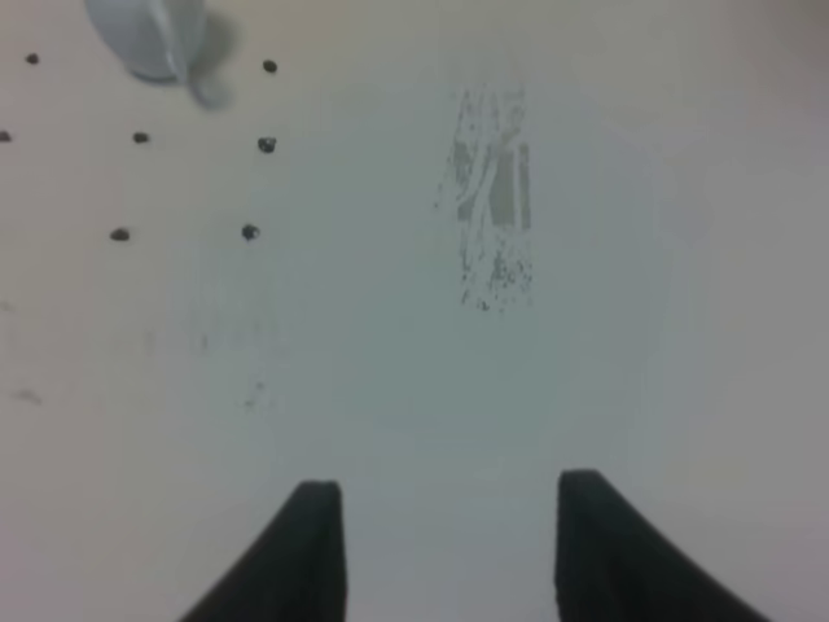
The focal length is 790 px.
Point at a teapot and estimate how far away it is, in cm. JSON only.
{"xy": [153, 34], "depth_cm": 47.2}
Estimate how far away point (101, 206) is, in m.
0.461
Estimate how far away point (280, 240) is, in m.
0.447
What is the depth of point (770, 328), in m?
0.415
